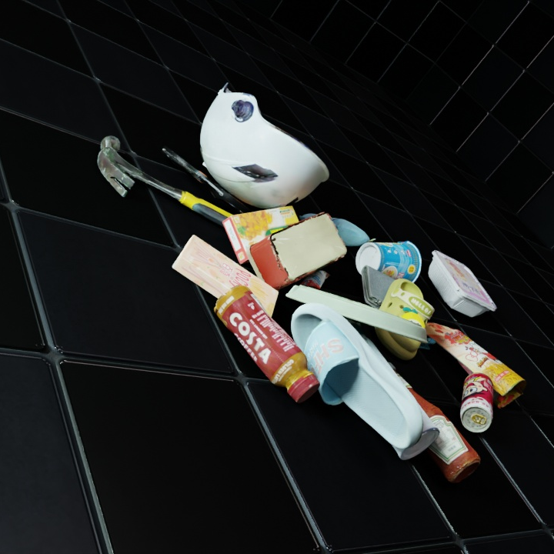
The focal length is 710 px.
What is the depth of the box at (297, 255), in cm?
114.7
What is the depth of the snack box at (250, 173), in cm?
139.3
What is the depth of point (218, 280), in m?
1.02
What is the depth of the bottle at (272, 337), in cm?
93.4
